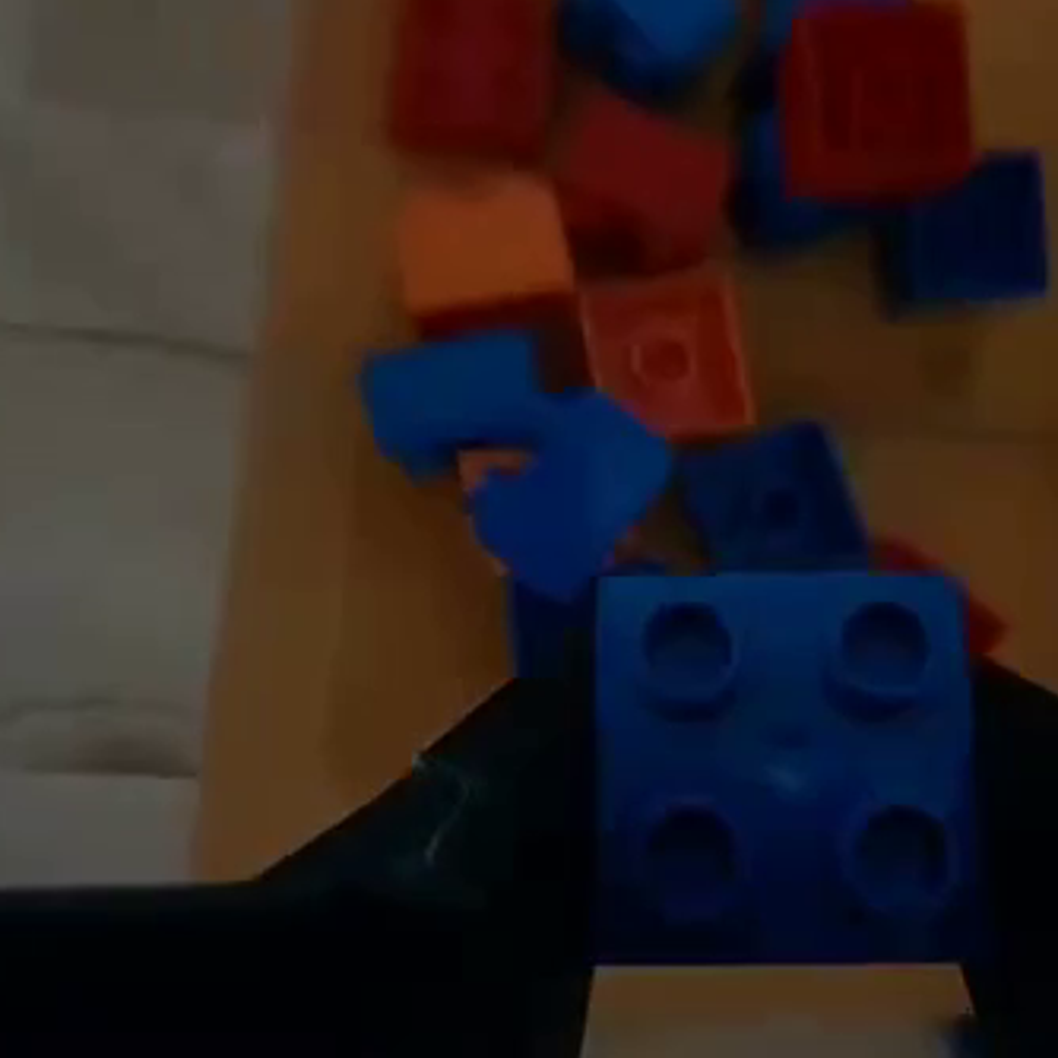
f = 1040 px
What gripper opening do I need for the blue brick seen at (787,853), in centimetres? 3.0 cm
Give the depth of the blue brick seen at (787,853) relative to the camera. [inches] 3.2 in
